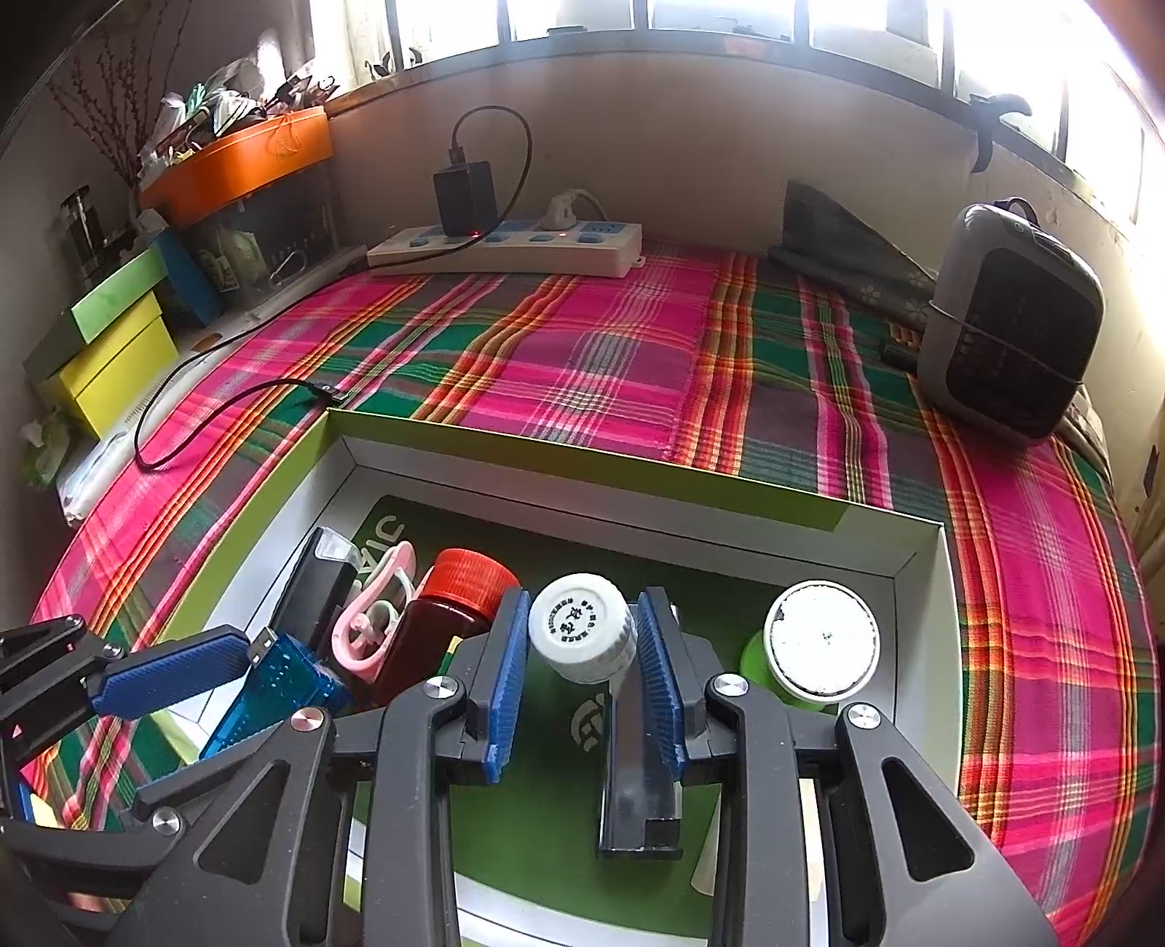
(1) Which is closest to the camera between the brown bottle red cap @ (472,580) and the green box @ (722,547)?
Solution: brown bottle red cap
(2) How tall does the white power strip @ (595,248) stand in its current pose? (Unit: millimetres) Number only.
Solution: 27
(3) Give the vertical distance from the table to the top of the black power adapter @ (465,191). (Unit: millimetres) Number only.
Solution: 89
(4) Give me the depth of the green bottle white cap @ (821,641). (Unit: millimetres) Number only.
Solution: 97
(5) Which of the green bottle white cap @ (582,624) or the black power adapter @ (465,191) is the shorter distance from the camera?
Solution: green bottle white cap
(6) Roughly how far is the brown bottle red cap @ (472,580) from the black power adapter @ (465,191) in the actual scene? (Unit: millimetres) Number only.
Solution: 348
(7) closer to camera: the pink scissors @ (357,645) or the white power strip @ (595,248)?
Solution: pink scissors
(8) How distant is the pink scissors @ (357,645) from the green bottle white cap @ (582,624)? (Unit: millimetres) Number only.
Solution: 70
